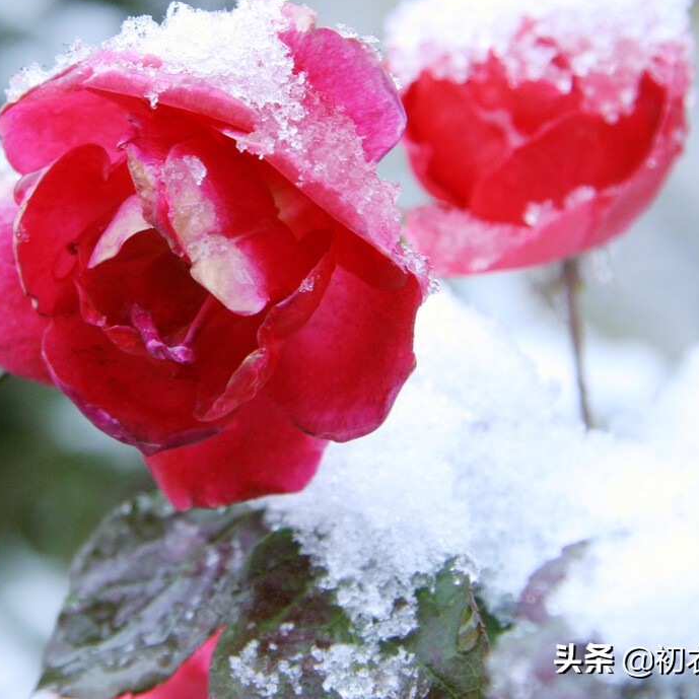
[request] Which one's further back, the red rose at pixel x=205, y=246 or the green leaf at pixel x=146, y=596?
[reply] The green leaf
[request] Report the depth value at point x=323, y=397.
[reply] About 201 mm
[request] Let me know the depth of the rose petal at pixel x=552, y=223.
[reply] About 239 mm
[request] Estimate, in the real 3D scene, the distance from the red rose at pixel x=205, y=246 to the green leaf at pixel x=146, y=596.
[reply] About 84 mm
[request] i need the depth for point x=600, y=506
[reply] About 220 mm
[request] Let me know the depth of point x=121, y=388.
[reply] About 205 mm
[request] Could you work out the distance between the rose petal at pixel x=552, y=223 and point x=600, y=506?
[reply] About 50 mm
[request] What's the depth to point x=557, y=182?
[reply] About 245 mm
